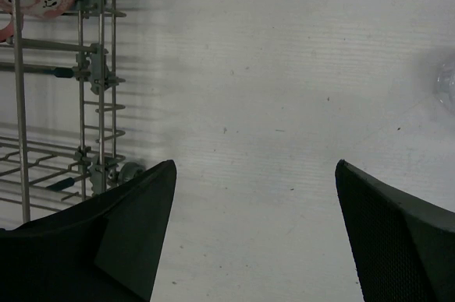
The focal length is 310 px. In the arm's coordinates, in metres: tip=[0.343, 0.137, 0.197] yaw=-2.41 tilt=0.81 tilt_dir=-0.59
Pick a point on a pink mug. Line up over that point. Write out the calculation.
Pink mug: at (44, 0)
Spot straight below the gripper: (297, 120)
Error right in the image ~ -0.237 m
Error up in the image ~ 0.119 m
Image right, in the arm's axes = (cos(yaw), sin(yaw)) = (cos(-2.41), sin(-2.41)) = (-0.744, -0.668)
Image up, in the arm's axes = (-sin(yaw), cos(yaw)) = (0.668, -0.744)
Move = error right * image right + error up * image up = -0.237 * (-0.744, -0.668) + 0.119 * (0.668, -0.744) = (0.256, 0.070) m
Goal = tip + move = (0.343, 0.137) + (0.256, 0.070) = (0.599, 0.207) m
Length of the move = sqrt(0.256**2 + 0.070**2) = 0.265 m
Lined up already (within 0.02 m)? 0.265 >= 0.02, so no
